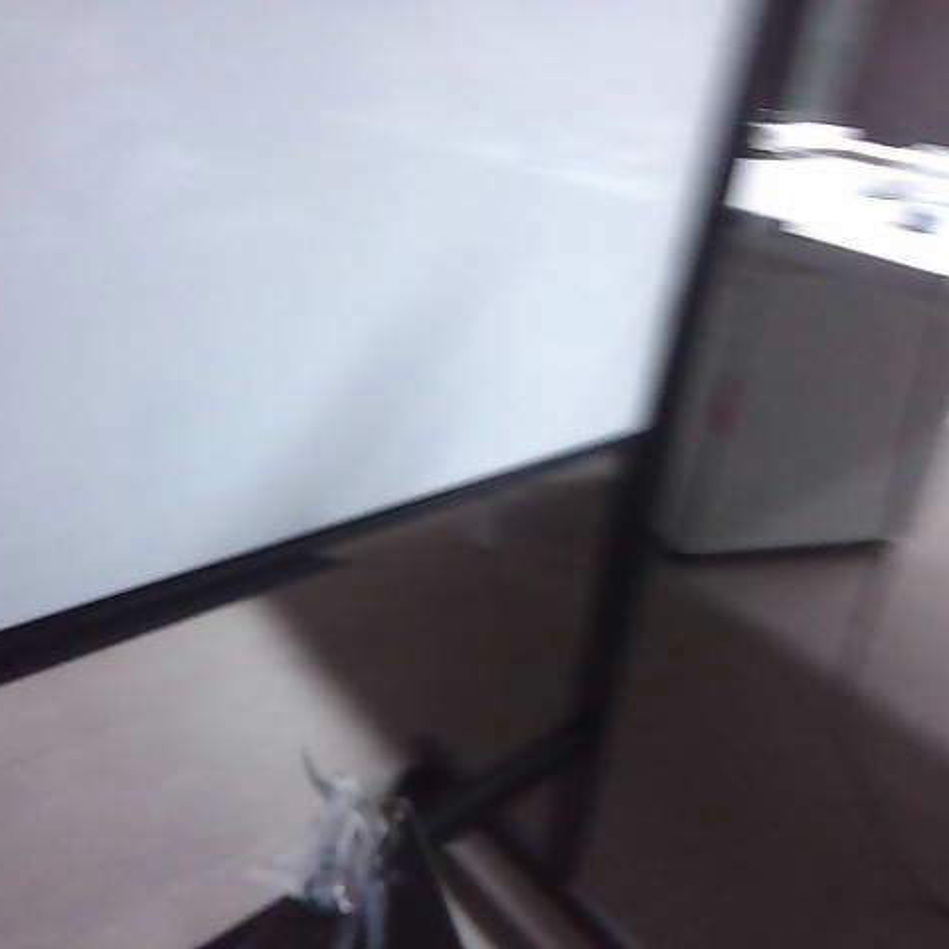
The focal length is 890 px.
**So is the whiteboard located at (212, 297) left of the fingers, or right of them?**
left

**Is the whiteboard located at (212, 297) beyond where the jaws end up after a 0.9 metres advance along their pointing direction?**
no

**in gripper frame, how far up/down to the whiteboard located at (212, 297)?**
down: 0.061 metres

